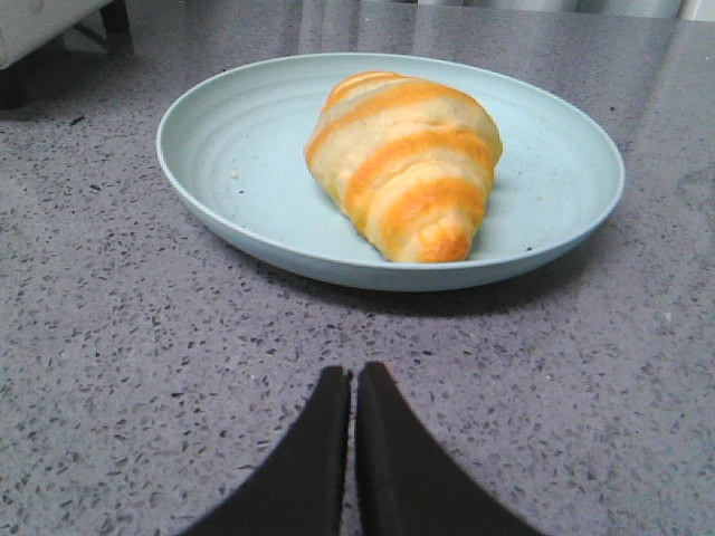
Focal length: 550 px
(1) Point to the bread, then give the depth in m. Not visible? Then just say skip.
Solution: (403, 162), 0.202 m
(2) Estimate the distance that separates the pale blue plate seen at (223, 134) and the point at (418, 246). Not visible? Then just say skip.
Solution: The direct distance between the pale blue plate seen at (223, 134) and the point at (418, 246) works out to 0.130 m.
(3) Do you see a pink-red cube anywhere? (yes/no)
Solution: No
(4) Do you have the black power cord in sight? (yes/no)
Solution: No
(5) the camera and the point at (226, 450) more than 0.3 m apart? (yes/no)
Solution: No
